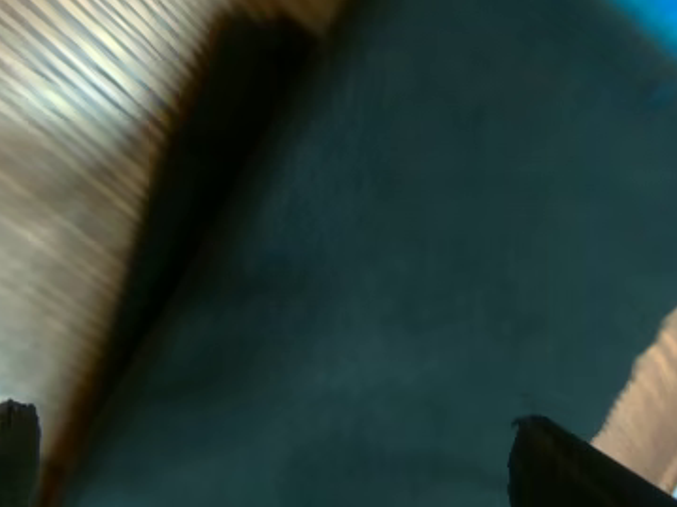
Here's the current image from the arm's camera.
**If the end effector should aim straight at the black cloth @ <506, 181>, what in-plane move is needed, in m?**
Move 0.053 m right and 0.020 m up to align with the black cloth @ <506, 181>.

